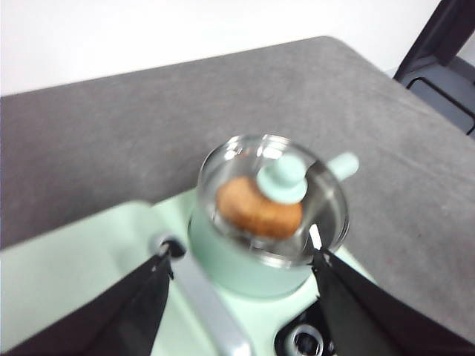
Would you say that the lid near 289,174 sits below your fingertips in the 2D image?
No.
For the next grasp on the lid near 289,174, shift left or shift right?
Right.
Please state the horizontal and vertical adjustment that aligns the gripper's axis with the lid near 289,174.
0.041 meters to the right and 0.032 meters down.
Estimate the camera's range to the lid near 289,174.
0.303 meters.
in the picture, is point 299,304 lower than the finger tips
Yes.
